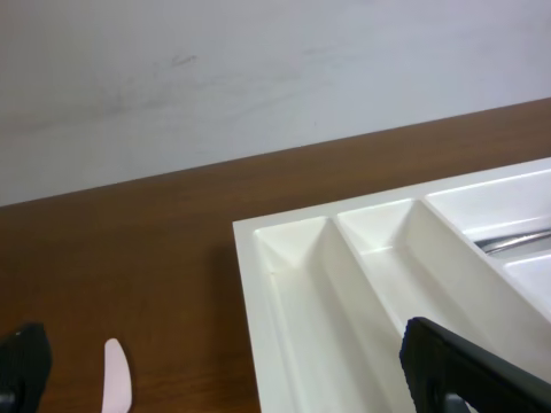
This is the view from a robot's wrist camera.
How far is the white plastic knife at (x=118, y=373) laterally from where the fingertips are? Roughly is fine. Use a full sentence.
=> To line the gripper up with the white plastic knife at (x=118, y=373), it needs to move 9cm to the left.
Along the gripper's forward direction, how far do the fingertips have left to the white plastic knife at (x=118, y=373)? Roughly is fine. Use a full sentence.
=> Along the gripper's pointing direction, the white plastic knife at (x=118, y=373) lies ahead of the fingertips by 14cm.
